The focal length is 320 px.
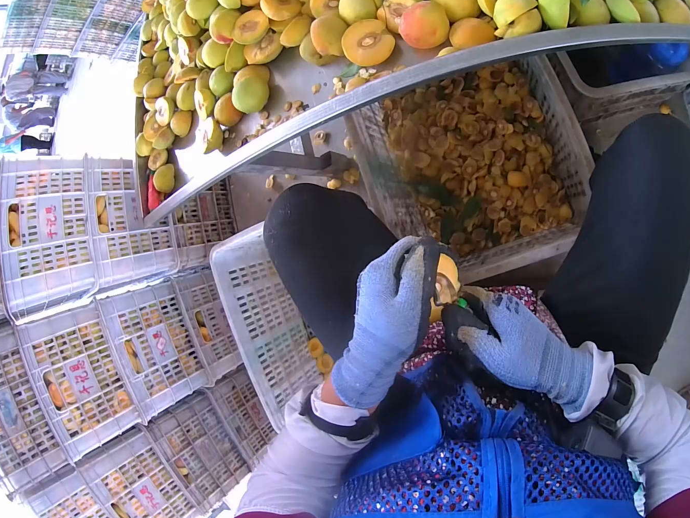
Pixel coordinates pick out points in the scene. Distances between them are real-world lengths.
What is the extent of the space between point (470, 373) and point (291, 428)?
0.183 m

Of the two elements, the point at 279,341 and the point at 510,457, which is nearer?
the point at 510,457

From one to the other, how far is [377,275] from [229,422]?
976mm

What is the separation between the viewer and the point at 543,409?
227 millimetres

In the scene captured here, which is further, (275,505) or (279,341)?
(279,341)

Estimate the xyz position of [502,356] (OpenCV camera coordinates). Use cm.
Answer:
(12.1, 7.8, 21.8)

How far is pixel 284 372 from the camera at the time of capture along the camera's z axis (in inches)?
33.54

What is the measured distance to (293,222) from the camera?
1.318 ft

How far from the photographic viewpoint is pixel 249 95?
0.406m

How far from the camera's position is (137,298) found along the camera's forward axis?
74.9cm

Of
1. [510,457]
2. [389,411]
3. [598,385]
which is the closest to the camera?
[510,457]

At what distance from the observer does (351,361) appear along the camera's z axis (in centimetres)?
26.1

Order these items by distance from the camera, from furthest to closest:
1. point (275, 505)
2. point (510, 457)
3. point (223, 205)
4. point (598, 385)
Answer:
point (223, 205)
point (275, 505)
point (598, 385)
point (510, 457)

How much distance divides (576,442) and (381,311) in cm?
20.0

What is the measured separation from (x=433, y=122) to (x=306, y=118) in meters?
0.367

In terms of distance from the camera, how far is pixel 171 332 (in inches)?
32.33

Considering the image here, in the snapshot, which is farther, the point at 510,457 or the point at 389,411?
the point at 389,411

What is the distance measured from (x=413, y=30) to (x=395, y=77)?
70 millimetres

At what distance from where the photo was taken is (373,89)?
0.313 metres

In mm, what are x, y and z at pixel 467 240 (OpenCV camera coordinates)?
(265, -42, 653)

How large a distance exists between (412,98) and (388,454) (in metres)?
0.650

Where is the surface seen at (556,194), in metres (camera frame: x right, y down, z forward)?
(0.434, -0.138, 0.542)

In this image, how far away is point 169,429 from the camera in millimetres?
735
